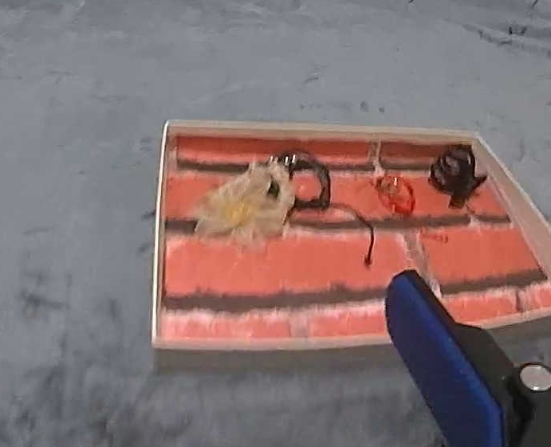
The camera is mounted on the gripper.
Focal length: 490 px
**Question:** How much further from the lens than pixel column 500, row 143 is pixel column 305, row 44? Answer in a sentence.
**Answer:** Along the optical axis, pixel column 305, row 44 lies beyond pixel column 500, row 143 by 132 millimetres.

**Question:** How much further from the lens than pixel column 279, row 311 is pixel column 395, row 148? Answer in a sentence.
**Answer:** Along the optical axis, pixel column 395, row 148 lies beyond pixel column 279, row 311 by 156 millimetres.

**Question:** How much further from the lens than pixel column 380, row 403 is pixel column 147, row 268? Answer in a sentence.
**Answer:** Along the optical axis, pixel column 147, row 268 lies beyond pixel column 380, row 403 by 55 millimetres.

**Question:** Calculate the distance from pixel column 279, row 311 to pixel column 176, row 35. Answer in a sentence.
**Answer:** Pixel column 279, row 311 and pixel column 176, row 35 are 490 millimetres apart.

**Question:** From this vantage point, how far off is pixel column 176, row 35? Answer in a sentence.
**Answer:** The z-distance from the camera to pixel column 176, row 35 is 666 millimetres.

